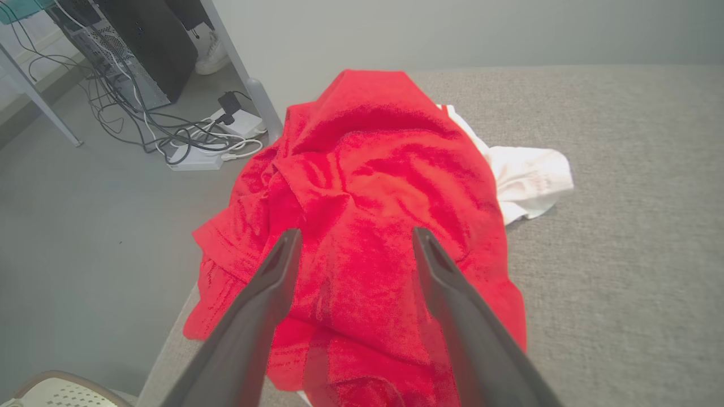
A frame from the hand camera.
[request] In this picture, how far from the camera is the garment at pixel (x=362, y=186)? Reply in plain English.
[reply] From the viewpoint of this photo, the garment at pixel (x=362, y=186) is 6.0 inches away.
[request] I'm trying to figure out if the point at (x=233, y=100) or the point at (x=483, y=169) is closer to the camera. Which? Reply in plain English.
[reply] When the point at (x=233, y=100) and the point at (x=483, y=169) are compared by distance to the camera, the closer is the point at (x=483, y=169).
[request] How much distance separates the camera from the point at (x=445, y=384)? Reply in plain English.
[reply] From the lens, the point at (x=445, y=384) is about 4.8 inches away.
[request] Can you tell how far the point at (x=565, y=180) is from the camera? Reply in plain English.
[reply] The point at (x=565, y=180) sits 5.8 inches from the camera.
